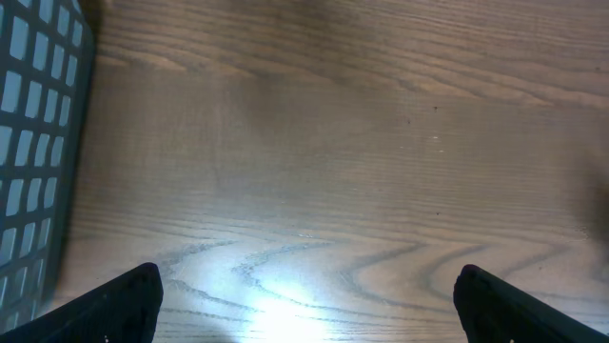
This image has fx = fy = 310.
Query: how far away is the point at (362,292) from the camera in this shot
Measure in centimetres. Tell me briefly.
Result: About 36.1 centimetres from the camera.
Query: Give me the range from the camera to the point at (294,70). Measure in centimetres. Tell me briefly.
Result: Maybe 35.1 centimetres.
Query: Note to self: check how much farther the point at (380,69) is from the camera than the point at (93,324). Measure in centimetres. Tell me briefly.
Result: 29.5 centimetres more distance.
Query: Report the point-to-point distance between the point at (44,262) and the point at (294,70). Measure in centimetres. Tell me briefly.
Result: Just about 31.1 centimetres.
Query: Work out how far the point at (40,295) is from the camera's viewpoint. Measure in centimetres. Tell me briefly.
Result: Maybe 28.6 centimetres.
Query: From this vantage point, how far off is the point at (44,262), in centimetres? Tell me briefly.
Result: Depth: 28.4 centimetres.
